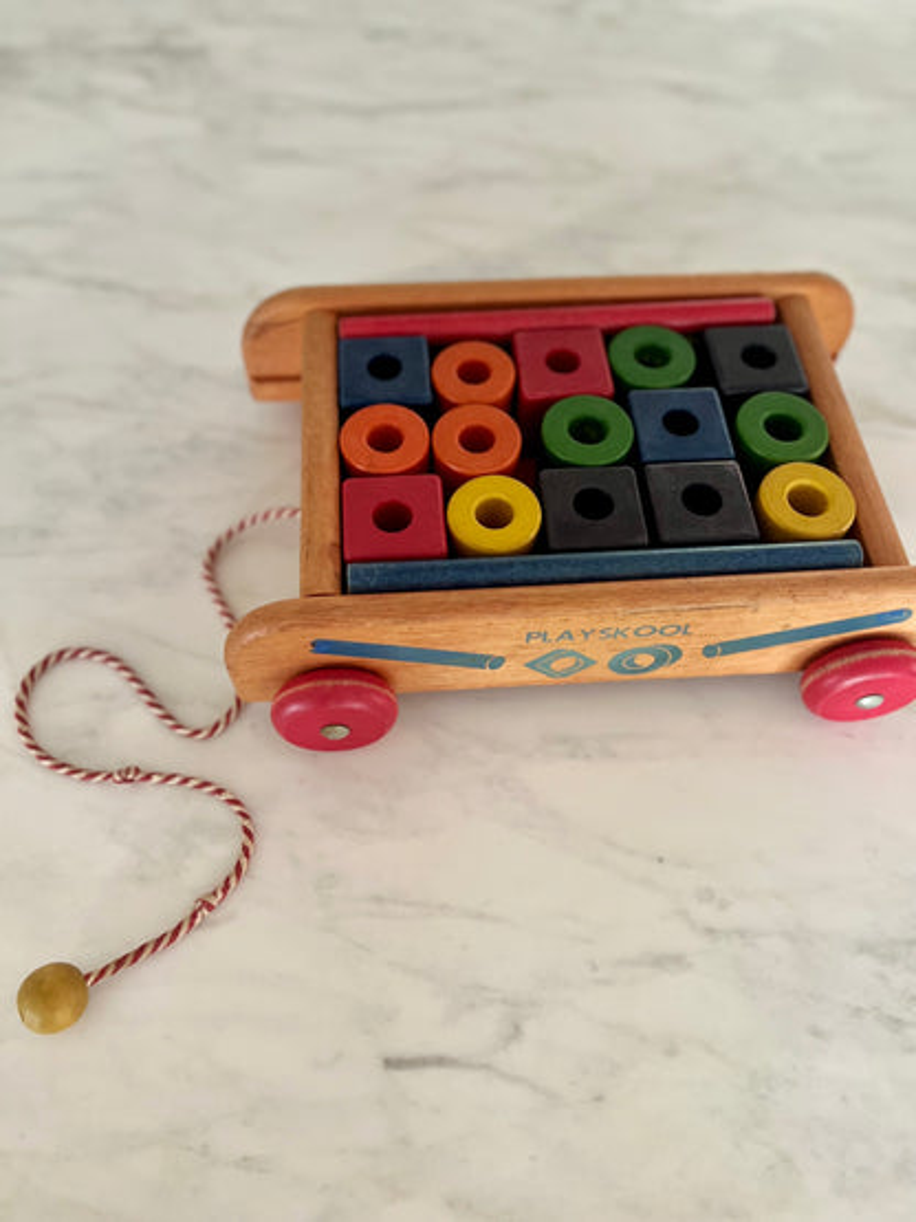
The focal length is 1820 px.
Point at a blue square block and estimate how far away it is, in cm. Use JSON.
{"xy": [681, 426], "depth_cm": 74.3}
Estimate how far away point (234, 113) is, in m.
0.979
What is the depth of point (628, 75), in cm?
100.4
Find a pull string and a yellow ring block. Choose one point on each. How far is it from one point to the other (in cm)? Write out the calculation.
Pull string: pixel (69, 983), depth ≈ 67.5 cm
Yellow ring block: pixel (804, 503), depth ≈ 72.0 cm
Offset in the image plane ≈ 33.4 cm
Depth offset = 72.0 - 67.5 = 4.5 cm
Total distance = √(offset in the image plane² + depth offset²) = √(33.4² + 4.5²) = 33.7 cm
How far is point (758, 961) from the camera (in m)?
0.696
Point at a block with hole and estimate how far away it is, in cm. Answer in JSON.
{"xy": [701, 503], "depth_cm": 72.2}
